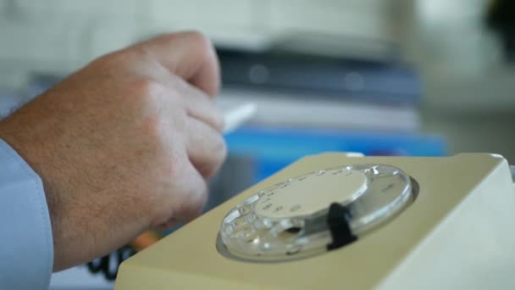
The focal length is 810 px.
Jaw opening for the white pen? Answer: Approx. 0.9 centimeters
